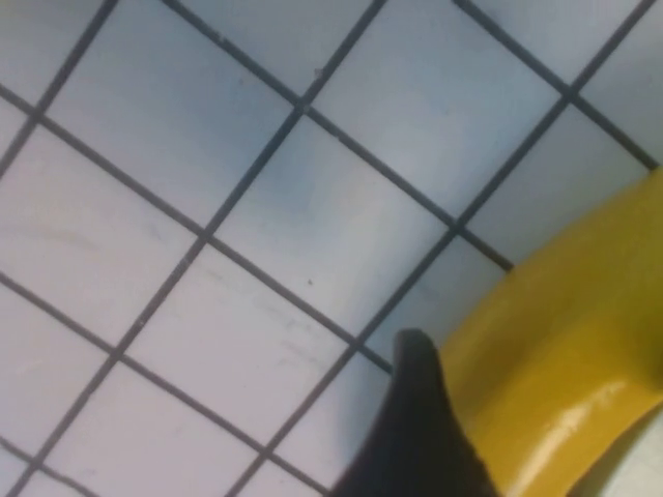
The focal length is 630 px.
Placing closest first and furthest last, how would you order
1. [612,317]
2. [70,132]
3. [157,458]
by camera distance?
[612,317], [70,132], [157,458]

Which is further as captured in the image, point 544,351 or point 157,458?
point 157,458

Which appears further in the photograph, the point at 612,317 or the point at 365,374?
the point at 365,374

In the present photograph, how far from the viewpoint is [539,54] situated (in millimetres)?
160

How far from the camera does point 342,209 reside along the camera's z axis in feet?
0.544

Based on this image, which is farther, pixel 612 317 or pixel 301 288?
pixel 301 288

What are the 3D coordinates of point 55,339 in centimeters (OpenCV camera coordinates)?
(-7.4, 2.1, 17.2)

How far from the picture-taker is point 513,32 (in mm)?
158

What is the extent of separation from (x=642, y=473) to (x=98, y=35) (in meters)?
0.188

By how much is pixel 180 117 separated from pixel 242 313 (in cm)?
5.4

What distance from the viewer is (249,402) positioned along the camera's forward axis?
178 mm

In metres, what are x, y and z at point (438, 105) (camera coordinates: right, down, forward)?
(0.028, -0.040, 0.161)

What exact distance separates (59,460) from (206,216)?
83 millimetres

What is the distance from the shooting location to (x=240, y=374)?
176mm

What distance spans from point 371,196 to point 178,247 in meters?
0.053

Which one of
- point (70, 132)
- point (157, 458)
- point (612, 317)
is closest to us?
point (612, 317)

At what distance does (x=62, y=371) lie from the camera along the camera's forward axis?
0.571 feet

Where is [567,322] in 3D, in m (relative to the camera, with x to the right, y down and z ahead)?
(0.053, 0.013, 0.141)

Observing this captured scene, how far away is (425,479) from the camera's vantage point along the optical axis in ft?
0.228

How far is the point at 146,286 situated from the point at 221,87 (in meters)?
0.056

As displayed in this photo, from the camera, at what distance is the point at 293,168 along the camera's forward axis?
16.3 centimetres

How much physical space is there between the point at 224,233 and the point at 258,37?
50 millimetres

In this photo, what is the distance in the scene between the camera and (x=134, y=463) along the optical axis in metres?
0.182
